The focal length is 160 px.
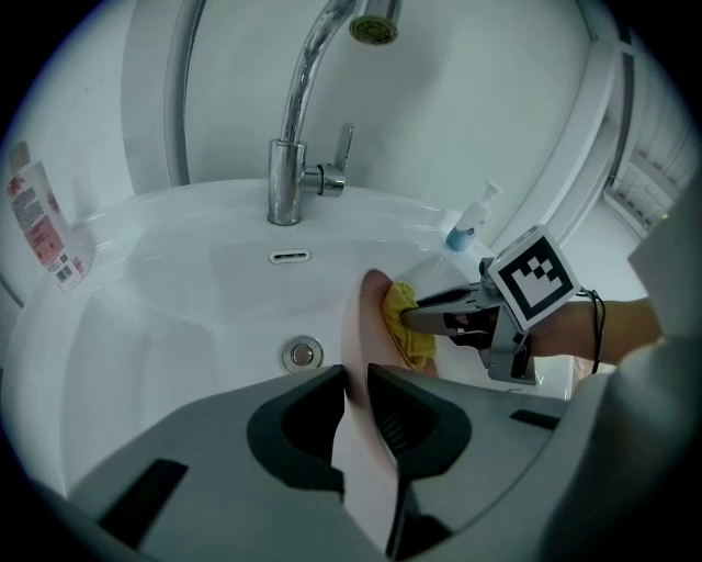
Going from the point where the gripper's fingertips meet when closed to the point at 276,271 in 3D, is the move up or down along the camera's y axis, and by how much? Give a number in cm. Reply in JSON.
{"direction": "up", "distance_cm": 6.9}

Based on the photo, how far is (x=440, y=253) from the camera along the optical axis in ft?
1.053

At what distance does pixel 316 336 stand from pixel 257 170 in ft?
1.228

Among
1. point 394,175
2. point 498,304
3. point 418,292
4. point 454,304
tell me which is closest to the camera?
point 498,304

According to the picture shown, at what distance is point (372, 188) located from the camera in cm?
42.6

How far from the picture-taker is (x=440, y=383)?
0.226 ft

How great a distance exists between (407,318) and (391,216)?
21.5 cm

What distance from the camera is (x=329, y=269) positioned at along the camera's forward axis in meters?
0.247

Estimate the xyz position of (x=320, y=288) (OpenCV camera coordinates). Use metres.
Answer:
(-0.053, 0.009, 0.260)

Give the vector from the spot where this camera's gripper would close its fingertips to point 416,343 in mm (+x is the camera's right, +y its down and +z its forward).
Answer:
(77, 29, 103)

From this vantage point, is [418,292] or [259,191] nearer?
[259,191]

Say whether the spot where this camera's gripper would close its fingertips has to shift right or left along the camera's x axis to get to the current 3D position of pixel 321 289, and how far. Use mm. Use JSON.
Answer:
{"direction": "left", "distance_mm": 60}

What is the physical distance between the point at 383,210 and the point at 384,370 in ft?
0.972

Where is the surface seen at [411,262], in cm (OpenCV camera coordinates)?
(11.4, -3.9, 31.5)

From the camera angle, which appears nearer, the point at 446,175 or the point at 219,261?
the point at 219,261

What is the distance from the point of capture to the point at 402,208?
326 mm

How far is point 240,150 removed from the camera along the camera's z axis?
25.6cm

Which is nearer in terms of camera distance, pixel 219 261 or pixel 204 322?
pixel 219 261

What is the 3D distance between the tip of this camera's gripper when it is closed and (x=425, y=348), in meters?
0.140

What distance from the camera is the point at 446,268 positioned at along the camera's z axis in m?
0.315

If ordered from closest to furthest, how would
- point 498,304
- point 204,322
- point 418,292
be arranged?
point 498,304 < point 204,322 < point 418,292

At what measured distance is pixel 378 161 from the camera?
376 millimetres

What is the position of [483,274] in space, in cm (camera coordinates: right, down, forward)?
(15.0, -0.9, 16.4)

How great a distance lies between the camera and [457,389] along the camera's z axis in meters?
0.061

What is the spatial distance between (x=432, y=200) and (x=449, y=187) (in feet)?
0.273

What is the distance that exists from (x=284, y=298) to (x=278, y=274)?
42mm

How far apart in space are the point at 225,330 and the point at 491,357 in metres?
0.356
